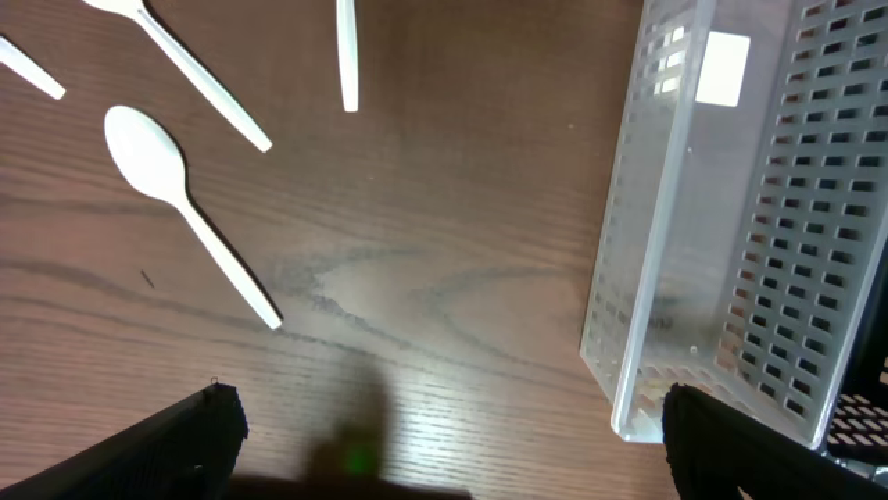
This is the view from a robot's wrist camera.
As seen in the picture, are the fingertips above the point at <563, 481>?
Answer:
yes
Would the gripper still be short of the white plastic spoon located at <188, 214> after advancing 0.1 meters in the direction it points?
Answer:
yes
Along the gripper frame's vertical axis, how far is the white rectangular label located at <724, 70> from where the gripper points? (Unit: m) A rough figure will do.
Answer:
0.05 meters up
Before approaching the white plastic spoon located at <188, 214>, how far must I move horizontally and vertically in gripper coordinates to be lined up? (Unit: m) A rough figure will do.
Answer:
0.17 meters to the left, 0.03 meters down
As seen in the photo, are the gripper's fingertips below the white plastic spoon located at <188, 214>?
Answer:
yes
